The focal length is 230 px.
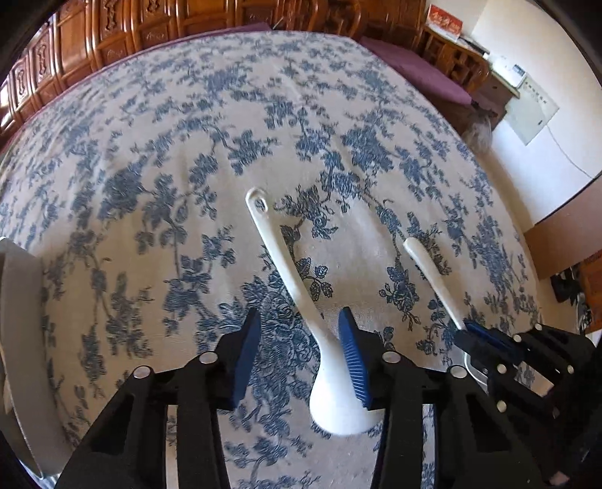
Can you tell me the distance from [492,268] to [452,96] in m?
0.88

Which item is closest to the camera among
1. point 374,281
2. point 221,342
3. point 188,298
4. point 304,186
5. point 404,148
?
point 221,342

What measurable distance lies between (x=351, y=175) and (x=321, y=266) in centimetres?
8.6

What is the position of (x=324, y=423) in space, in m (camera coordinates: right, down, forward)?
(0.013, 0.095, 0.106)

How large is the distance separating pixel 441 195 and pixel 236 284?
8.07 inches

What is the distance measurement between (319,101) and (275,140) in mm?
93

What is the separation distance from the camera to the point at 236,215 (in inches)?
6.12

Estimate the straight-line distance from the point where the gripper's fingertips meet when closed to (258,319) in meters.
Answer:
0.03

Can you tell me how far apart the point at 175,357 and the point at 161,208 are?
10.7 centimetres

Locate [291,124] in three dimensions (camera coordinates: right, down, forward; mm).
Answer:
(-9, -128, 200)

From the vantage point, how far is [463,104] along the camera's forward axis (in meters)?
0.63

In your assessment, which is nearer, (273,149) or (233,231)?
(233,231)

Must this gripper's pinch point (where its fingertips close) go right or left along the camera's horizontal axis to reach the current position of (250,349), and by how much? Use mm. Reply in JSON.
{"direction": "left", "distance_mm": 21}

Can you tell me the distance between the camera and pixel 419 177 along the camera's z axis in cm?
19.9

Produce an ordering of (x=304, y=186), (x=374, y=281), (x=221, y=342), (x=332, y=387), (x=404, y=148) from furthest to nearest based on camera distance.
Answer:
(x=404, y=148)
(x=304, y=186)
(x=374, y=281)
(x=332, y=387)
(x=221, y=342)

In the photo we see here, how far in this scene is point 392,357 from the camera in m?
0.08

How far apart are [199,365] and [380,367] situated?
65 mm

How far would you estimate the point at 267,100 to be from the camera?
21.3 centimetres

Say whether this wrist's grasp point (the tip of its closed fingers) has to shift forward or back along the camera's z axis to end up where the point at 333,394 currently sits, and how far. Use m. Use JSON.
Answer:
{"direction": "back", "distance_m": 0.025}

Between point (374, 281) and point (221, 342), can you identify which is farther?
point (374, 281)

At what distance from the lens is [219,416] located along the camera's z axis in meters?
0.11

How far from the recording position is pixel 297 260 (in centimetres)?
15.0

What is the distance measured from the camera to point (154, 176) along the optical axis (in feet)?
0.52

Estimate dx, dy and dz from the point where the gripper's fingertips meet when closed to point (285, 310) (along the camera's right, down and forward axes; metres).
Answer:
(-0.009, -0.002, 0.007)

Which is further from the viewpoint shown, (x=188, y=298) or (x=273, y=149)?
(x=273, y=149)

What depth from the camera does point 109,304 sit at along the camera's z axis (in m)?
0.12

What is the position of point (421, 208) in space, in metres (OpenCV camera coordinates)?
(0.107, -0.042, 0.183)
